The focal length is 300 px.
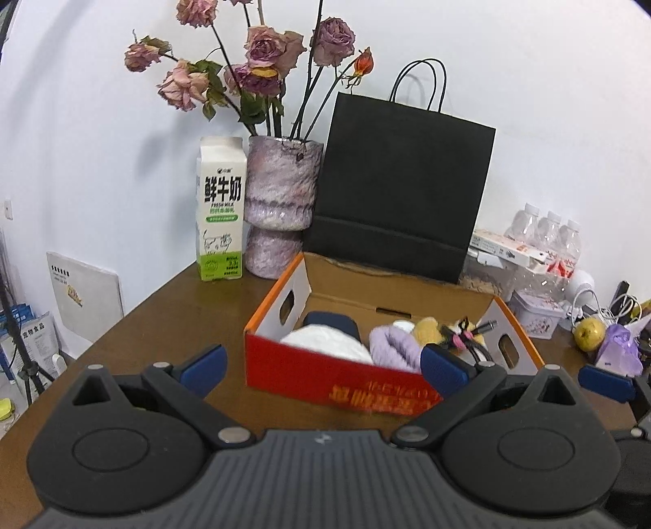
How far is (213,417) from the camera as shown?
0.07 meters

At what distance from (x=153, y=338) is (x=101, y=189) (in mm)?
578

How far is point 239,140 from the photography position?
44.2 centimetres

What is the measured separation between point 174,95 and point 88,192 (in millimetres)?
572

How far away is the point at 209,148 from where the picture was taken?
41.4 centimetres

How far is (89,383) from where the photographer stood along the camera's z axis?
7.0 centimetres

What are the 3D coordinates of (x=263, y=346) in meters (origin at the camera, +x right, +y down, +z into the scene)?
(-0.054, 0.067, 0.261)

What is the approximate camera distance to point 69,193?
65.2 centimetres

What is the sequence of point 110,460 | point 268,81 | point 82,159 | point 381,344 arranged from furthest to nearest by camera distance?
point 82,159 → point 268,81 → point 381,344 → point 110,460

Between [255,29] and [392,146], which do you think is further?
[392,146]

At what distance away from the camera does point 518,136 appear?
45.9 cm

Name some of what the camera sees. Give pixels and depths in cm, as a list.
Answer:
- black paper bag (401, 191): 43.8 cm
- milk carton (221, 208): 44.1 cm

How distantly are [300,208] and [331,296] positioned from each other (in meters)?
0.15

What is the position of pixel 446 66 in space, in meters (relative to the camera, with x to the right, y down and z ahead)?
(0.227, -0.378, 0.436)

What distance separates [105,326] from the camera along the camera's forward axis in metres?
0.80

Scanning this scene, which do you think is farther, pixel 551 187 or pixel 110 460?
pixel 551 187

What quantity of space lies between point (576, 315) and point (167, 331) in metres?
0.79

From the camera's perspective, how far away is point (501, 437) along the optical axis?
52 millimetres
